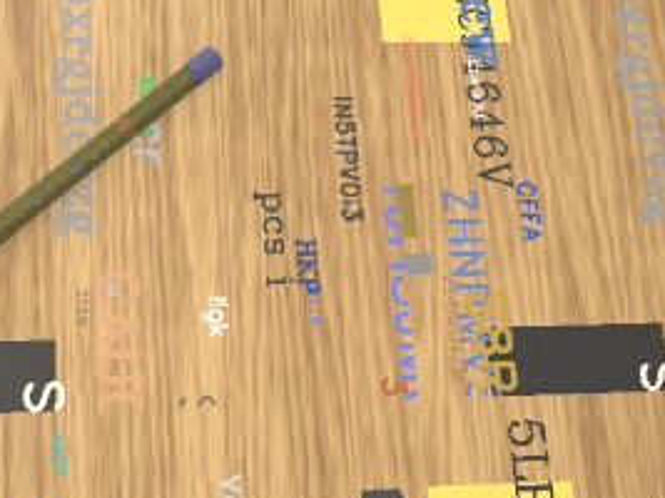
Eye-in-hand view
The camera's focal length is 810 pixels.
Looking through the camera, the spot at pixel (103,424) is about 21.6 centimeters away.
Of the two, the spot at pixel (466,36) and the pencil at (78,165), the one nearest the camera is the pencil at (78,165).
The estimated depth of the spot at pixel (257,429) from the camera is 22.5 centimeters.
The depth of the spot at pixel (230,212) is 24.1 centimeters.
